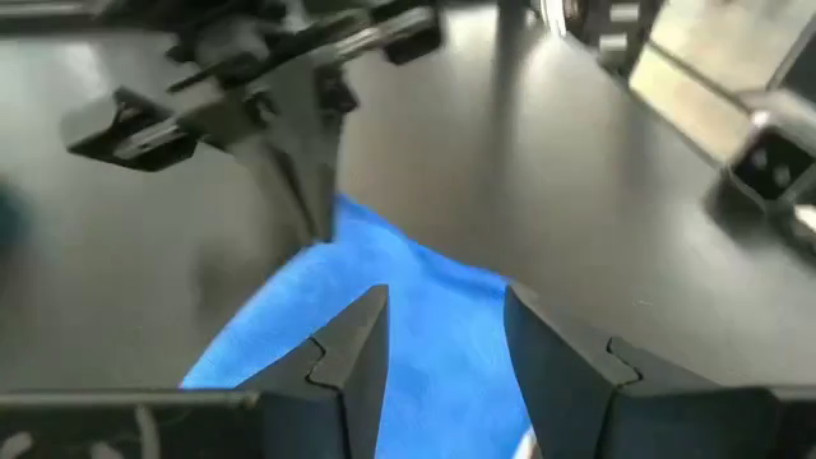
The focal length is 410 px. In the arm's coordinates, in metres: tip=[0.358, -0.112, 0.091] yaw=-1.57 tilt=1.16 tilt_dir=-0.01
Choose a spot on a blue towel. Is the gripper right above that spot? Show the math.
Blue towel: pixel (454, 413)
Going straight down, the gripper lands at: (430, 436)
Error right in the picture ≈ 0.011 m
Error up in the picture ≈ 0.010 m
Picture right, in the arm's axes = (cos(yaw), sin(yaw)) = (cos(-1.57), sin(-1.57)) = (0.001, -1.000)
Picture up, in the arm's axes = (-sin(yaw), cos(yaw)) = (1.000, 0.001)
Move = error right · picture right + error up · picture up = 0.011 · (0.001, -1.000) + 0.010 · (1.000, 0.001) = (0.010, -0.011) m
Target = tip + move = (0.358, -0.112) + (0.010, -0.011) = (0.368, -0.123) m
Length of the move = √(0.010² + (-0.011)²) = 0.015 m
Lined up (within 0.02 m)? 0.015 < 0.02, so yes
